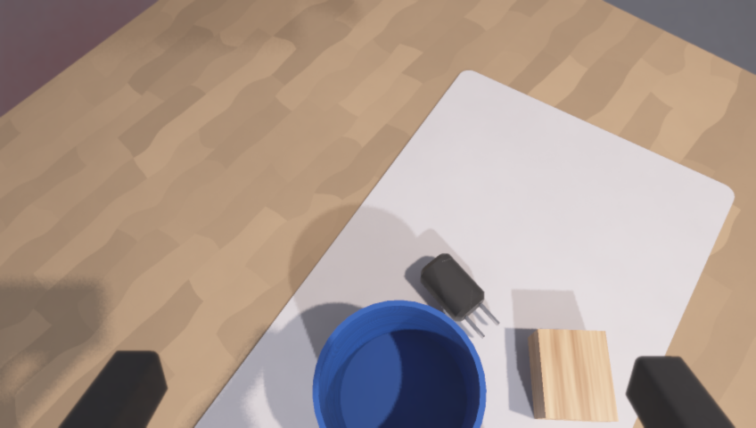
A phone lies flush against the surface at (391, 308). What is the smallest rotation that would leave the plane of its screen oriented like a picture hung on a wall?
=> ~2 deg.
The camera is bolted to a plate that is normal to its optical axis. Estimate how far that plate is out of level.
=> ~25 deg.
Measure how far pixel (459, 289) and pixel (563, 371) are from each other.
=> ~7.5 centimetres.
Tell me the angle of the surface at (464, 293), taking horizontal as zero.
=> ~0 deg.
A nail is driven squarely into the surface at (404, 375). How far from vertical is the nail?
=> ~0 deg.
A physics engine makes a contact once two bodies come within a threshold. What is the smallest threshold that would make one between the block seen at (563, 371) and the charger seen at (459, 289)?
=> ~2.1 centimetres.
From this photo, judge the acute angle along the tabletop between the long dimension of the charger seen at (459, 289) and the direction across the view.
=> ~52 deg.
